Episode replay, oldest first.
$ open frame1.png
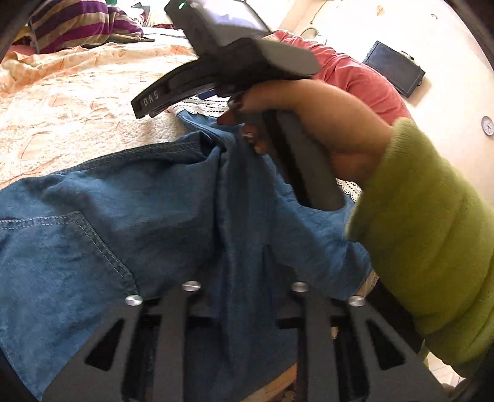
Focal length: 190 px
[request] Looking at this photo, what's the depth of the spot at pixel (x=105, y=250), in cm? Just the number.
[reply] 8.4
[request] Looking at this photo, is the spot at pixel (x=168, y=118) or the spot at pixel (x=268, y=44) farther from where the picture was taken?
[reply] spot at pixel (x=168, y=118)
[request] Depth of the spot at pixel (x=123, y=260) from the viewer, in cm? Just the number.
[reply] 8.8
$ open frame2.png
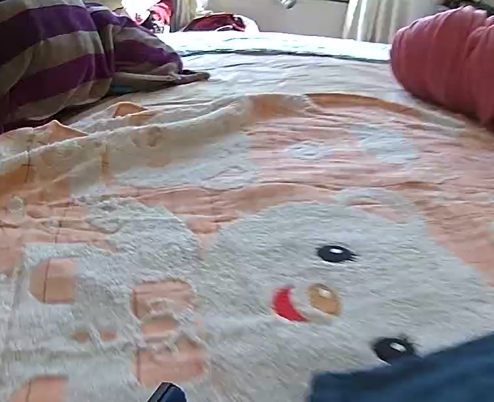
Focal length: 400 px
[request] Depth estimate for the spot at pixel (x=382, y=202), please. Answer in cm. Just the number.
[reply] 43.1
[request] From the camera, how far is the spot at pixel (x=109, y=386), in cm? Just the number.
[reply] 22.1
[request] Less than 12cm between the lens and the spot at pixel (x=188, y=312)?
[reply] No.
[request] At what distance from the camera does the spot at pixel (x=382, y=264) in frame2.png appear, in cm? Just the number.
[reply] 32.8
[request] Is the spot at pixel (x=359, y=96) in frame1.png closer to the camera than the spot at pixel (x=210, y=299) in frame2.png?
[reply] No.
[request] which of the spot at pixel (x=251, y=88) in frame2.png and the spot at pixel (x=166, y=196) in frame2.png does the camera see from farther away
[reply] spot at pixel (x=251, y=88) in frame2.png
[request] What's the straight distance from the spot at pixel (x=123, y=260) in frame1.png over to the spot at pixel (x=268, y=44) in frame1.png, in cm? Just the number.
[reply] 14.1
